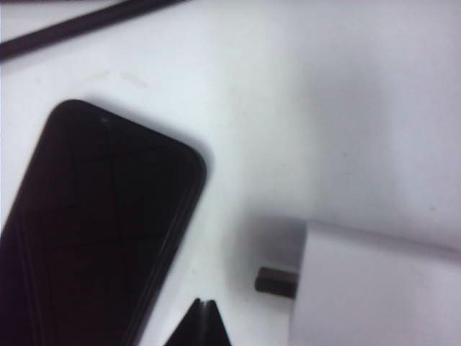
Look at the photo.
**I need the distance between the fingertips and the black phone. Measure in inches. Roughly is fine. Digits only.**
3

